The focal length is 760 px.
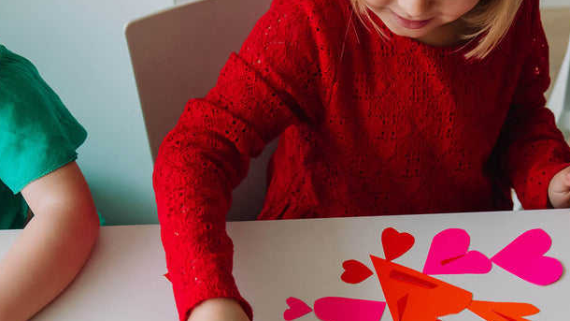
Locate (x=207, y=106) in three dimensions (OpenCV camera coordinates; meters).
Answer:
(-0.08, -0.06, 0.88)

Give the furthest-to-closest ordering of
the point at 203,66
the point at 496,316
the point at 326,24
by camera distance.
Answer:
the point at 203,66 → the point at 326,24 → the point at 496,316

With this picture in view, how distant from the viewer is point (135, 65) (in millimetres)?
989

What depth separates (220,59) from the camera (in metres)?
1.07

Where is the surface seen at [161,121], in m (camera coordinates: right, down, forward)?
(-0.16, -0.05, 1.05)

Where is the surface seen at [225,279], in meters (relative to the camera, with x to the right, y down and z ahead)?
(-0.05, 0.11, 0.72)

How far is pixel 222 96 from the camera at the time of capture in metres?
0.89

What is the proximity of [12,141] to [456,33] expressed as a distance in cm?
54

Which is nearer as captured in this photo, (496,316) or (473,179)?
(496,316)

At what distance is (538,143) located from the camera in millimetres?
984

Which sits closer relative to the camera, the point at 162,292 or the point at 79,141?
the point at 162,292

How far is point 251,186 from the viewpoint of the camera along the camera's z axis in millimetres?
1144

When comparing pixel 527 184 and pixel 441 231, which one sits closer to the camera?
pixel 441 231

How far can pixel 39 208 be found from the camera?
90 centimetres

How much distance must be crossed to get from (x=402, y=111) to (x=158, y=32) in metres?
0.32

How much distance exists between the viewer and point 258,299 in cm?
75

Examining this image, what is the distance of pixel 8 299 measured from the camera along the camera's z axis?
738 mm

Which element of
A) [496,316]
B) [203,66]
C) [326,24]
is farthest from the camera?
[203,66]

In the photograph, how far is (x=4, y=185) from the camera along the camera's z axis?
1.04 m

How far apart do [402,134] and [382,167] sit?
6 cm

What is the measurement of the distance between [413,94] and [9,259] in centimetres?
49

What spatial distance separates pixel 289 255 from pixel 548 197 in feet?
1.15

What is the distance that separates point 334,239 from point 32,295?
30 centimetres
